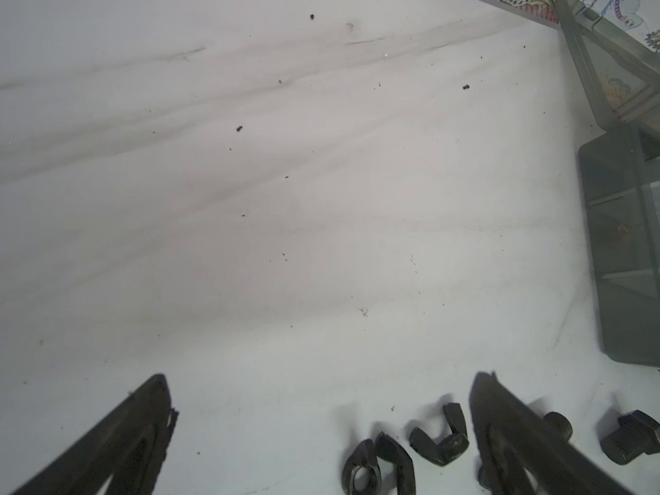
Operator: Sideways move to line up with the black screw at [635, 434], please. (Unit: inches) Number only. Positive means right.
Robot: 8.8
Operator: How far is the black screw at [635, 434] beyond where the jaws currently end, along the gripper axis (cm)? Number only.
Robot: 6.6
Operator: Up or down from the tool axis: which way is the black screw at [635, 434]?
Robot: down
